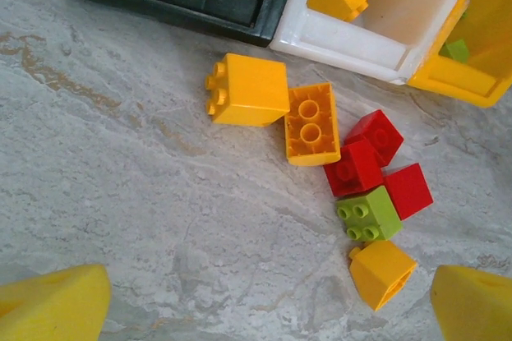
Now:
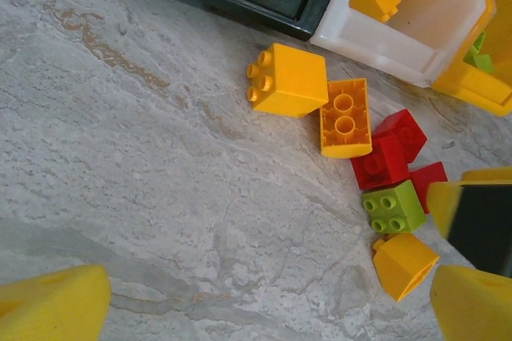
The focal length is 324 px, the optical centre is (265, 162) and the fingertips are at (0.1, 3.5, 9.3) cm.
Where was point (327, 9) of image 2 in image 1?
[283, 13]
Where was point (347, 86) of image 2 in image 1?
[312, 91]
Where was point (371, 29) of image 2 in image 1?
[335, 29]
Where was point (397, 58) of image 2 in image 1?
[367, 57]
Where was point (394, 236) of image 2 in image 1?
[370, 244]
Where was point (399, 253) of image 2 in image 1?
[374, 262]
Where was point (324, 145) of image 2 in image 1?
[289, 155]
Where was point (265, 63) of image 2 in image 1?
[218, 75]
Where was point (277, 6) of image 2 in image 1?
[229, 14]
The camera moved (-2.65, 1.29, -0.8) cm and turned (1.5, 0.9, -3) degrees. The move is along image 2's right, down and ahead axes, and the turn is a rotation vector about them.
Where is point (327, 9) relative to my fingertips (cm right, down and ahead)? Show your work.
Same point in image 1: (283, 13)
Lens distortion: small
With the camera's turn undone = (283, 13) rotated by (-1.5, -0.9, 3) degrees = (285, 24)
Disparity in x = 285 − 327 = -42 px
Pixels from centre = 285 − 265 = 20 px
Depth = (focal length × move right − pixels from centre × move ahead) ÷ disparity = (324 × (-2.65) − 20 × (-0.8)) ÷ (-42) = (-858.6 − (-16)) ÷ (-42) = -842.6 ÷ (-42) = 20.1 cm
Right of the camera = (x − centre x) × depth ÷ focal length = (327 − 265) × 20.1 ÷ 324 = 3.8 cm
Down from the camera = (y − centre y) × depth ÷ focal length = (9 − 162) × 20.1 ÷ 324 = -9.5 cm
Offset = (right, down, depth) − fingertips = (3.8, -9.5, 20.1) − (0.1, 3.5, 9.3) = (3.7, -13.0, 10.8) cm
Is that point where the fingertips would close? no
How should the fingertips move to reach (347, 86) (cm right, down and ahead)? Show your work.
Same point in image 1: (312, 91)
Lens distortion: small
With the camera's turn undone = (312, 91) rotated by (-1.5, -0.9, 3) degrees = (310, 102)
Disparity in x = 310 − 347 = -37 px
Pixels from centre = 310 − 265 = 45 px
Depth = (focal length × move right − pixels from centre × move ahead) ÷ disparity = (324 × (-2.65) − 45 × (-0.8)) ÷ (-37) = (-858.6 − (-36)) ÷ (-37) = -822.6 ÷ (-37) = 22.2 cm
Right of the camera = (x − centre x) × depth ÷ focal length = (347 − 265) × 22.2 ÷ 324 = 5.6 cm
Down from the camera = (y − centre y) × depth ÷ focal length = (86 − 162) × 22.2 ÷ 324 = -5.2 cm
Offset = (right, down, depth) − fingertips = (5.6, -5.2, 22.2) − (0.1, 3.5, 9.3) = (5.5, -8.7, 12.9) cm
Is that point where the fingertips would close? no
